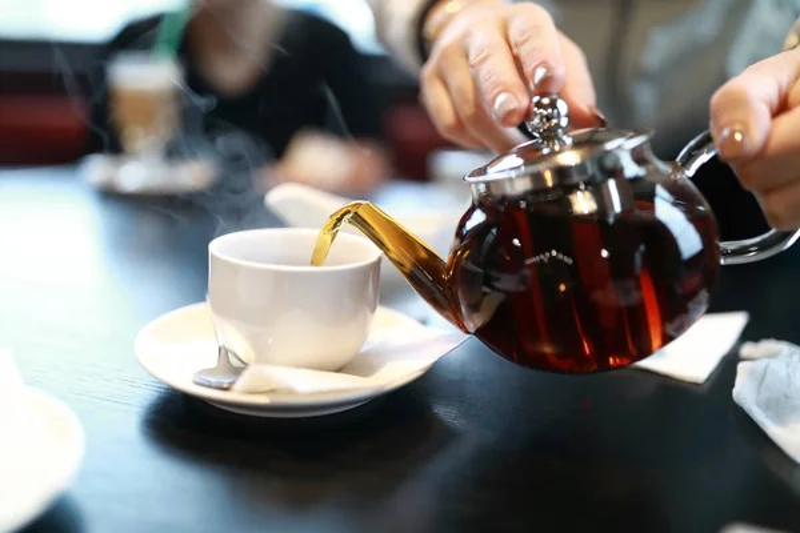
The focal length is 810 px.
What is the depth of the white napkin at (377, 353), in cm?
55.7
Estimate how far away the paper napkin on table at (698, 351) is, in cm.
62.6
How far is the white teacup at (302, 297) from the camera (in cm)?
51.6
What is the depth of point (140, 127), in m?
1.66
